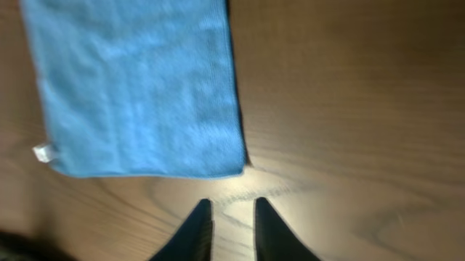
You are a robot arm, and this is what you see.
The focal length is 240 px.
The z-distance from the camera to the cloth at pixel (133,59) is 26.3 centimeters.
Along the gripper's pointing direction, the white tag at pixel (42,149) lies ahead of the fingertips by 23.4 centimeters.
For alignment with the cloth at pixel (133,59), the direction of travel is left.
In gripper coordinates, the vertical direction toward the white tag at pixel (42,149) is down.
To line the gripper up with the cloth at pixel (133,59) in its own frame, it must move 3.4 centimeters up.
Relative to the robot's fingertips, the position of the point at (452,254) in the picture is lower.
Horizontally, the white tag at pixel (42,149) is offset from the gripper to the left.
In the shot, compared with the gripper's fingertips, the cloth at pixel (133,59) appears higher.
